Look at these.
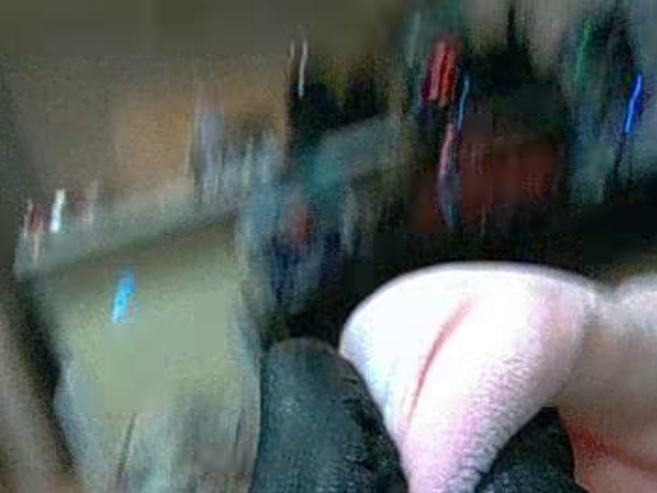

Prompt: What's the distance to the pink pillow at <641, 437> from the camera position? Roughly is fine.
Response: 9cm

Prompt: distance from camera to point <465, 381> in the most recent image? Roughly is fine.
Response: 7cm

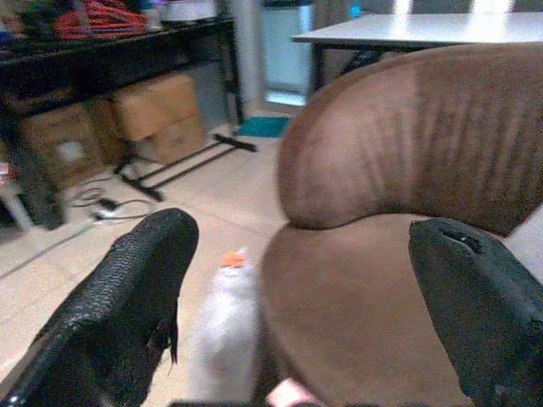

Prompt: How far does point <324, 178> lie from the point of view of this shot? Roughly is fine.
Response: 75cm

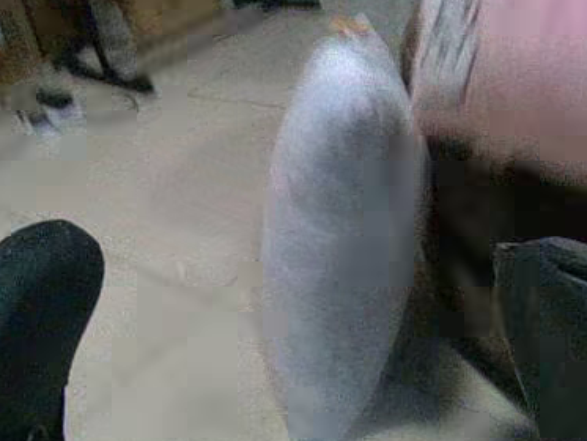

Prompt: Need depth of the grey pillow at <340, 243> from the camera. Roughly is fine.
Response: 55cm

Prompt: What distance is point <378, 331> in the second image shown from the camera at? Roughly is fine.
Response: 55cm

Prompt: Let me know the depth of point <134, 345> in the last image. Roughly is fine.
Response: 85cm

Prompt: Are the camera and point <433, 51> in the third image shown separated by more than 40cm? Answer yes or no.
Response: yes

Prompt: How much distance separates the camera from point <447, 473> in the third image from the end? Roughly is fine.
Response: 7cm

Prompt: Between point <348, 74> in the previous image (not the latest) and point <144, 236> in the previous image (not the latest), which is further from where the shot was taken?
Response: point <348, 74> in the previous image (not the latest)

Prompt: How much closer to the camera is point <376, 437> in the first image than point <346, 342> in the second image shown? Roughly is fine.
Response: 48cm

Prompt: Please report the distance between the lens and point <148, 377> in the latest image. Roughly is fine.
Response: 80cm

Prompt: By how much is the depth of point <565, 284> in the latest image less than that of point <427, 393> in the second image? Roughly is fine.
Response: 39cm

